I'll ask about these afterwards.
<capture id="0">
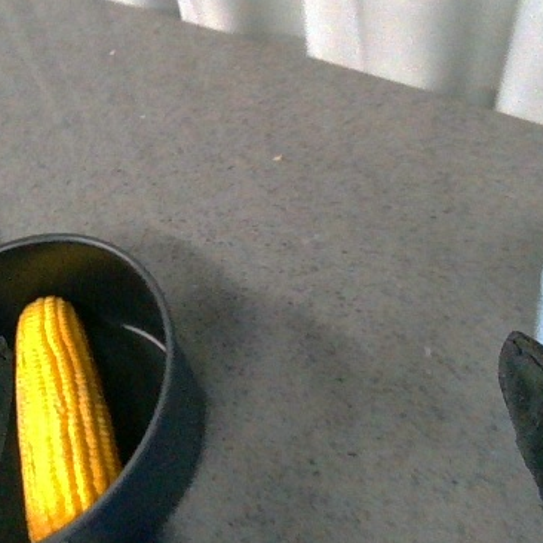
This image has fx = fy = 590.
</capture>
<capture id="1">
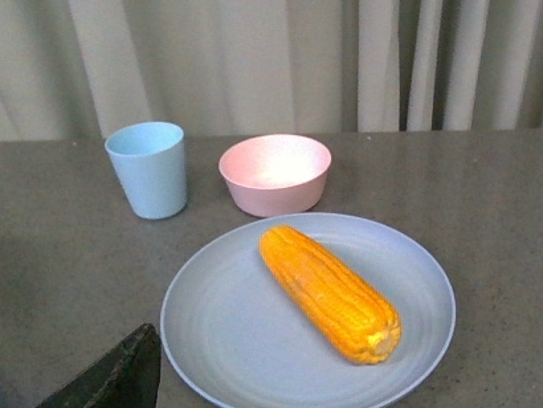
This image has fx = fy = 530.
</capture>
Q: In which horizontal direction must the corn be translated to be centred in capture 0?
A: Right.
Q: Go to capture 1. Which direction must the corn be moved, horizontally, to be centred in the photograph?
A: Left.
